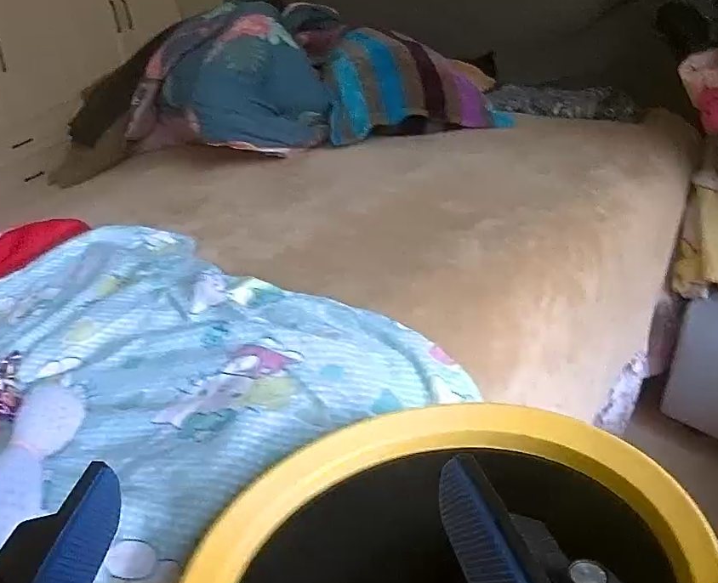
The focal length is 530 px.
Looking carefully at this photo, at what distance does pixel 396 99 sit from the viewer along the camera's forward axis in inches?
42.77

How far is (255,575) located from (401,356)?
0.229m

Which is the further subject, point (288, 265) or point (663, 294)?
point (663, 294)

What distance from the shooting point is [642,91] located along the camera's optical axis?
1.163 meters

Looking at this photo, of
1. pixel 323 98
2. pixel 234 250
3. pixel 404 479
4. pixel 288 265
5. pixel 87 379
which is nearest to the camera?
pixel 404 479

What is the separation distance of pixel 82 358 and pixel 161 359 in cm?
10.1

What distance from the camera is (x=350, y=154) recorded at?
3.472ft

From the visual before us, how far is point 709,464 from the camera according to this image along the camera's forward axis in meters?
0.738

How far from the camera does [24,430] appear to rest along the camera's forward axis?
0.307 m

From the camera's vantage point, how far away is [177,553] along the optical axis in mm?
266

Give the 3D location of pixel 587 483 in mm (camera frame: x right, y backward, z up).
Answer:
(135, -267, -105)

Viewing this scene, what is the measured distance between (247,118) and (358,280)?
2.209 feet

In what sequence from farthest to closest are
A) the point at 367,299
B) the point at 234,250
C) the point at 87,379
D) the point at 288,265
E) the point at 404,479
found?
the point at 234,250, the point at 288,265, the point at 367,299, the point at 87,379, the point at 404,479

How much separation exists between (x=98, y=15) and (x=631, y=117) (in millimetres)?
2789

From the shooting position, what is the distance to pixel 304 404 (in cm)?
36.1

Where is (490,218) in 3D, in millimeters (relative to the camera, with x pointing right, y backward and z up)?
(166, -644, 92)

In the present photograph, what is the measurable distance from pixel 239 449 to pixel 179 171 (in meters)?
1.093

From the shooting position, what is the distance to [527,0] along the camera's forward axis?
4.199 feet

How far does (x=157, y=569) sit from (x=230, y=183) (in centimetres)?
87.9

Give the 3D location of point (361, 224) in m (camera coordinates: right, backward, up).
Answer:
(0.005, -0.691, 0.088)

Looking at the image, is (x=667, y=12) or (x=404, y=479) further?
(x=667, y=12)

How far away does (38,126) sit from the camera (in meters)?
2.408

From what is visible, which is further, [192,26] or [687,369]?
[192,26]
